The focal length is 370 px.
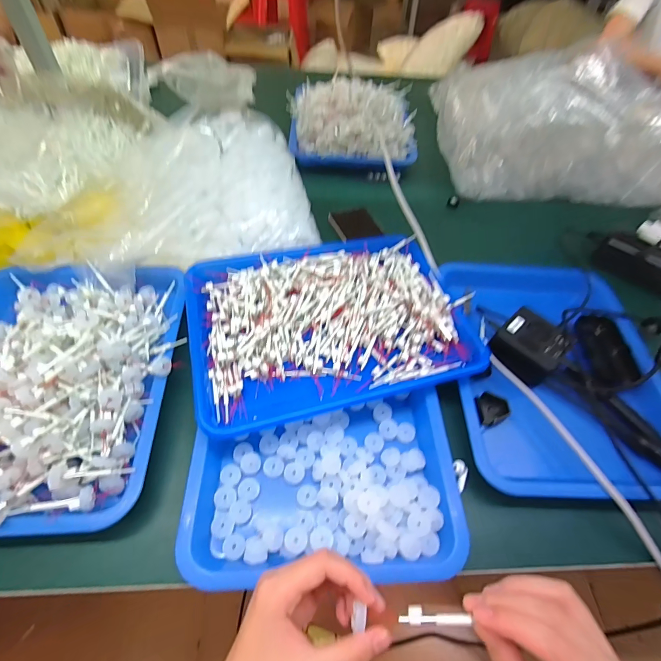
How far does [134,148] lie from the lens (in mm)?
563

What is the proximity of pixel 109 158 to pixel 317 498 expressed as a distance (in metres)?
0.55

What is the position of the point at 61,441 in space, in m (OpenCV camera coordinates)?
(-0.251, 0.104, 0.341)

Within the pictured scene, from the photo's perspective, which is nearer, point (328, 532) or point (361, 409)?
point (328, 532)

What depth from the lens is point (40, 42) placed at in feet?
2.05

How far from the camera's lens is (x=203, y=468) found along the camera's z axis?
361mm

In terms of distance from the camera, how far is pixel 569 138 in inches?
25.84

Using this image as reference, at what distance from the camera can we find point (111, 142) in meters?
0.55

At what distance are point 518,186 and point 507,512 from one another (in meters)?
0.57

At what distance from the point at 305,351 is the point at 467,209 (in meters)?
0.48

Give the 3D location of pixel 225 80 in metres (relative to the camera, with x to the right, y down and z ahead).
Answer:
(-0.256, -0.611, 0.891)

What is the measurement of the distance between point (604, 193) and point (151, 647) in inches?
58.63

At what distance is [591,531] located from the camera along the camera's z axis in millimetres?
403

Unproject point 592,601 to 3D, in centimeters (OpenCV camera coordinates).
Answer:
(70.3, 72.7, 98.0)

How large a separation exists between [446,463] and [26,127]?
2.376 feet

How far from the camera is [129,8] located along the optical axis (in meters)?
1.91

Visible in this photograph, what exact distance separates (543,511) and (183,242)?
595 millimetres

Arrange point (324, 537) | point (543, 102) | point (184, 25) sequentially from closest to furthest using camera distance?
1. point (324, 537)
2. point (543, 102)
3. point (184, 25)

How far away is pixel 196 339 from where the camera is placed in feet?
1.38

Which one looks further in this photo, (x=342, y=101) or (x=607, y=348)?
(x=342, y=101)

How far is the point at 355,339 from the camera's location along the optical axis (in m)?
0.44

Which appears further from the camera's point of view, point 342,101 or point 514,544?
point 342,101

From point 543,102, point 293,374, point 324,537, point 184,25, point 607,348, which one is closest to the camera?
point 324,537
